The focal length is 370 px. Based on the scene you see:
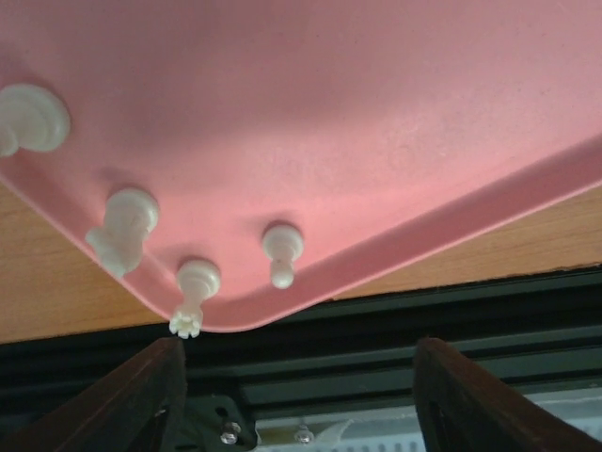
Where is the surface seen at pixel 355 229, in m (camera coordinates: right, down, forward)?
(0.022, 0.000, 0.140)

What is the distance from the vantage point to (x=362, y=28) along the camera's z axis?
101mm

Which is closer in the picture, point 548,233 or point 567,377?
point 548,233

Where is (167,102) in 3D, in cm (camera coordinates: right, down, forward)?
(-3.9, -3.8, 11.1)

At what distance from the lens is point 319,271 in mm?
147

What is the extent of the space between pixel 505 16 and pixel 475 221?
63mm

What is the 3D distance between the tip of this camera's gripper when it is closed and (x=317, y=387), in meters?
0.12

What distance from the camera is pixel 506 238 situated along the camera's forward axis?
146mm

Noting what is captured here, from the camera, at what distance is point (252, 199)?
0.13m

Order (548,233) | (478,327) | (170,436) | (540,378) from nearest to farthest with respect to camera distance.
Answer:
(170,436), (548,233), (478,327), (540,378)

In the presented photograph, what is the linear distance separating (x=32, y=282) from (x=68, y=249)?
0.090 ft

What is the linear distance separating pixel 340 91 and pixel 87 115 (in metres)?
0.08

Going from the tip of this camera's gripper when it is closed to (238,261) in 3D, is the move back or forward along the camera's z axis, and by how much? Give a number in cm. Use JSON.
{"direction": "forward", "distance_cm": 5.3}

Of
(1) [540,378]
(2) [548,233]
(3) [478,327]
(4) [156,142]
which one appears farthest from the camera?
(1) [540,378]

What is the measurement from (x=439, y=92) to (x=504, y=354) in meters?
0.15

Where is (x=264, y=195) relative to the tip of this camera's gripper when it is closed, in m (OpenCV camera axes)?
(-0.012, -0.046, 0.036)

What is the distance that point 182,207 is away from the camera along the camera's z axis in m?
0.13

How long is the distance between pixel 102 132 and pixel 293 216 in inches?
2.71

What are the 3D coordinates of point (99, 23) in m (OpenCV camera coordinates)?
(-0.054, -0.056, 0.099)

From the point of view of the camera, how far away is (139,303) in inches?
6.45

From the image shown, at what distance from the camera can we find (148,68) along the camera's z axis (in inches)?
4.17

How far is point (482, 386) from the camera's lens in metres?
0.07

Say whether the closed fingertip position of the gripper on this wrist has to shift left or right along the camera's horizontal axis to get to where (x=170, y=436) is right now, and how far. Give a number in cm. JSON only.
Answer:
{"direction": "left", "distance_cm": 3.2}

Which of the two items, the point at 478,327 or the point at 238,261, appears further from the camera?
the point at 478,327

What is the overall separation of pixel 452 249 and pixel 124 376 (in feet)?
0.41

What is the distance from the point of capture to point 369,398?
0.695 feet

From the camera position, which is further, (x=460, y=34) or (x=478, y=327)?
(x=478, y=327)
